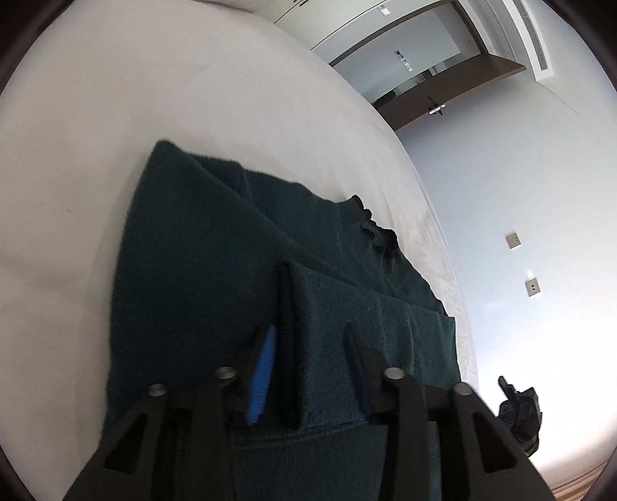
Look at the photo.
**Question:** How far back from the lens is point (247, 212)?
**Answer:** 12.1 cm

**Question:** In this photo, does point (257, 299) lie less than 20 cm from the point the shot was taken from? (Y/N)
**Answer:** Y

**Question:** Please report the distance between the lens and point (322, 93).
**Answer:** 42.2 cm

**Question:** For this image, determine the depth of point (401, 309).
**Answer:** 20.5 cm

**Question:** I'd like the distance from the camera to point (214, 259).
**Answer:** 10.2 cm

